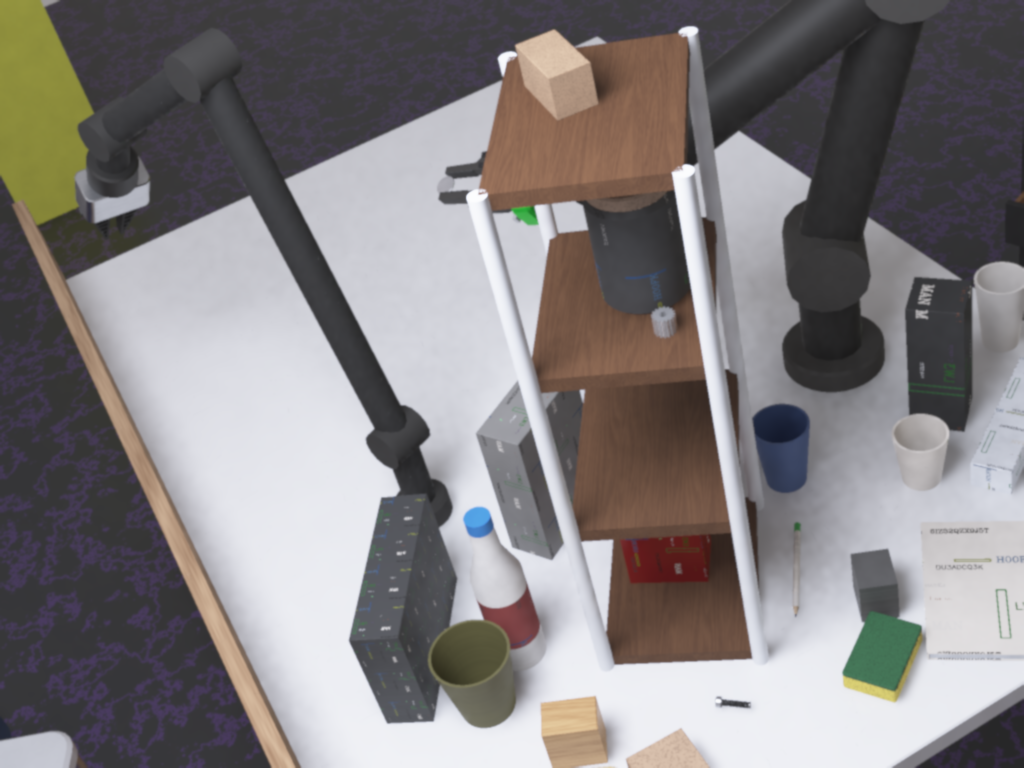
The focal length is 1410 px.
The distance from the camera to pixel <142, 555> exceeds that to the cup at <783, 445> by 1.28 metres.
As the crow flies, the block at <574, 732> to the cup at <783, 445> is 0.44 metres.
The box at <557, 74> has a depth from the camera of 1.22 metres.
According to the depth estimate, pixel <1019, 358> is 1.83 metres from the camera.
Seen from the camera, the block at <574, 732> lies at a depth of 1.47 metres.
